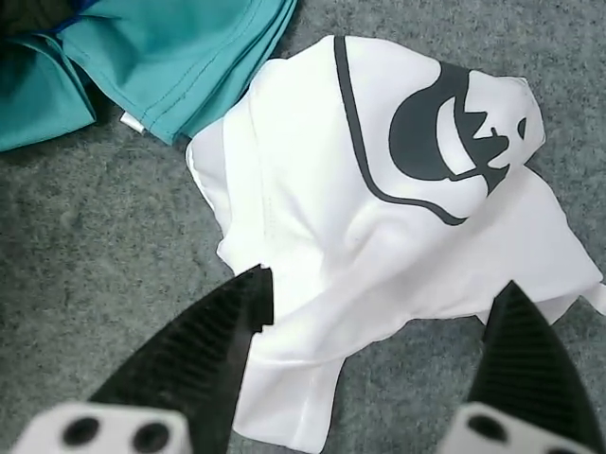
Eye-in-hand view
Of the spot at 432,22 and the spot at 429,296, the one sitting further away is the spot at 432,22.
From the look of it, the spot at 322,46 is 0.160 meters from the camera.
The camera sees the spot at 307,214 at a depth of 0.165 meters.
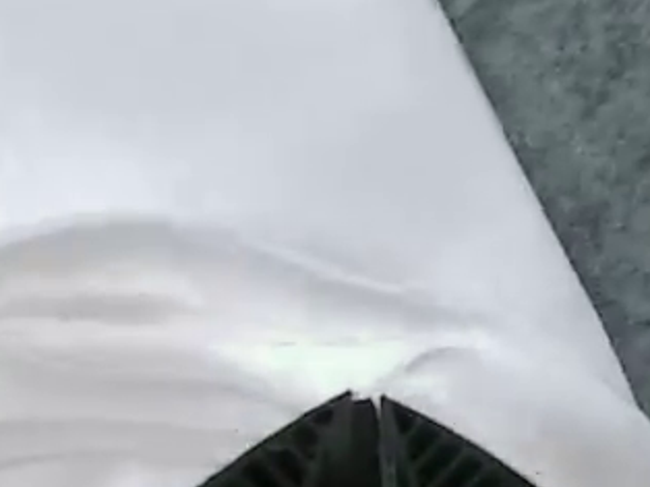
From the look of it, the spot at 576,90 is 0.133 meters from the camera.
The camera sees the spot at 77,423 at a depth of 0.125 meters.
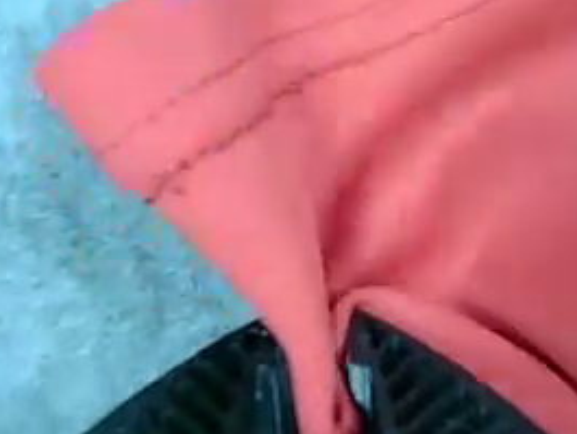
From the look of it, the spot at 262,404 is 0.121 meters from the camera.
The camera sees the spot at 390,402 at a depth of 0.113 meters.
